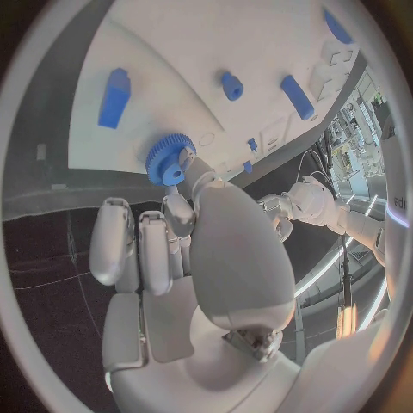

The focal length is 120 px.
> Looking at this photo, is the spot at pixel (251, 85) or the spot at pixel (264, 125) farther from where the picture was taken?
spot at pixel (264, 125)
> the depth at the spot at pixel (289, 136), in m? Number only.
0.224
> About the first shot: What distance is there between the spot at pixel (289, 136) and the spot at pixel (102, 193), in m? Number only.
0.414
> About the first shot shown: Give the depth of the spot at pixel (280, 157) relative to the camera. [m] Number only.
0.388
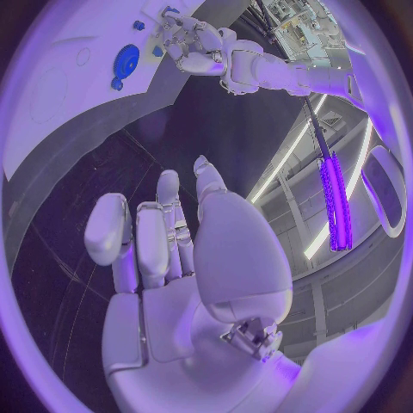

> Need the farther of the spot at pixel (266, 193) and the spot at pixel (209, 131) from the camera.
spot at pixel (266, 193)
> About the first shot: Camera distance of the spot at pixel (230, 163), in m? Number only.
0.263
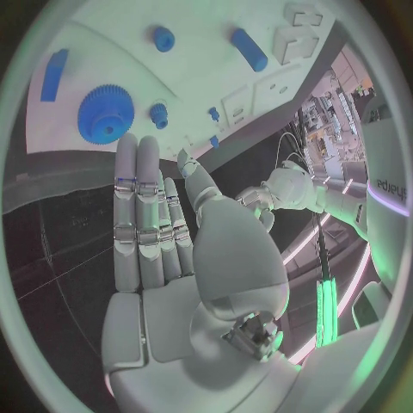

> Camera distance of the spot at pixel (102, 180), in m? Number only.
0.188
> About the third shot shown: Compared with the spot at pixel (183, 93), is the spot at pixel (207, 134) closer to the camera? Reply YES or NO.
NO
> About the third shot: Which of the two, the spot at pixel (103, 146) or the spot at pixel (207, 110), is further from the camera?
spot at pixel (207, 110)
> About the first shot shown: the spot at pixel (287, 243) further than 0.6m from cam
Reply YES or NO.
YES
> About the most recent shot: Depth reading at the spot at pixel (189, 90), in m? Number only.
0.119
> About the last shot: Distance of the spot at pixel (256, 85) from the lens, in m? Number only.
0.150
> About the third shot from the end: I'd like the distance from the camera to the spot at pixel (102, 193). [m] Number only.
0.155
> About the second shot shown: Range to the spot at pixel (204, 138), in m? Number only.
1.003
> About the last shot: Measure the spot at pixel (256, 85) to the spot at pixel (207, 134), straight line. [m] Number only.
0.145
